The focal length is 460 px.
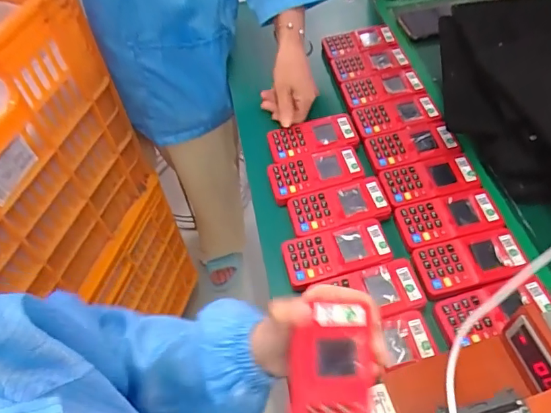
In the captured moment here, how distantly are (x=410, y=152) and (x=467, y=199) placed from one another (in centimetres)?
10.2

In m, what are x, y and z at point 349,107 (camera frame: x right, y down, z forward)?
(0.110, -0.147, 0.676)

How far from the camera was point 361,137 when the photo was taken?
0.628 meters

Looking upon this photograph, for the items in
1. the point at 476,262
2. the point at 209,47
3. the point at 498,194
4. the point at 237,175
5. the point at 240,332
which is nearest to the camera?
the point at 240,332

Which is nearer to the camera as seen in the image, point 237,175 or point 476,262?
point 476,262

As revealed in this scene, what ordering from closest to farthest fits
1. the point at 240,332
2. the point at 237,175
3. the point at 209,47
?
the point at 240,332 → the point at 209,47 → the point at 237,175

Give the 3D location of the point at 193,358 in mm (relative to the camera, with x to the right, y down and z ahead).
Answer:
(-71, 132, 403)

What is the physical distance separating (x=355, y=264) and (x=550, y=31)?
40.4cm

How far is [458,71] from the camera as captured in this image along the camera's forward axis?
60.0 cm

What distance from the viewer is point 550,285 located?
0.492 meters

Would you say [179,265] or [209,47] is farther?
[179,265]

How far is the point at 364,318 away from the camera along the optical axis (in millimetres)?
345

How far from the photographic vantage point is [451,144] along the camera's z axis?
60.5 centimetres

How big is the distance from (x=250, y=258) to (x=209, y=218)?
32.2 centimetres

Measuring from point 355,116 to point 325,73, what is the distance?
0.360 feet

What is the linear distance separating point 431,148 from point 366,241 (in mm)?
175

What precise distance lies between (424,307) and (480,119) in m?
0.237

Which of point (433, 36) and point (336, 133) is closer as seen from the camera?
point (336, 133)

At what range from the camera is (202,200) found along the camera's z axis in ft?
3.780

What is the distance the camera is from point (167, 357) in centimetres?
41.2

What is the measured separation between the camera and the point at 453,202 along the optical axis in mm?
551

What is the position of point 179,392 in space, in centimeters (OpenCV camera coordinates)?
(-9.0, 17.4, 43.5)

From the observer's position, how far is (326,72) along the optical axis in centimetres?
72.8
